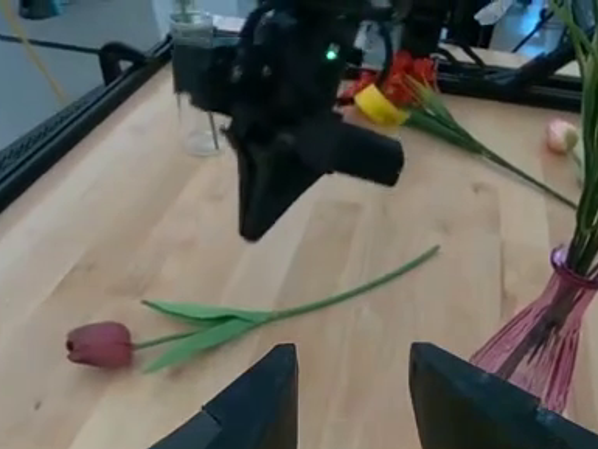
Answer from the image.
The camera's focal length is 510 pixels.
If a crop mistakenly cut the pink vase out of the photo, which half was removed, right or left? Right.
Using only one horizontal arrow key, which one, right or left, walks a crosshair from the broad green leaf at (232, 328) onto the pink vase? Right.
